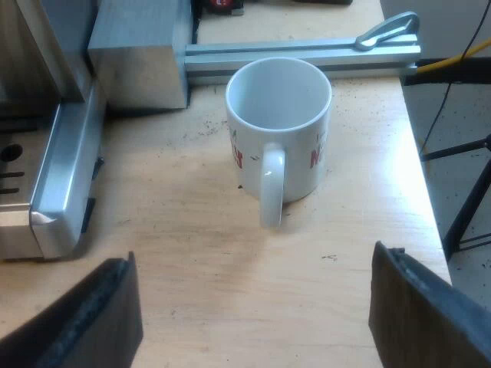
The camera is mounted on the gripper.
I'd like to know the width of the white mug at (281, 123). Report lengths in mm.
74 mm
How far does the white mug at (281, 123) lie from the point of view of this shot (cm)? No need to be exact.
43 cm
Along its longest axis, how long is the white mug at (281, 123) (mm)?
135 mm
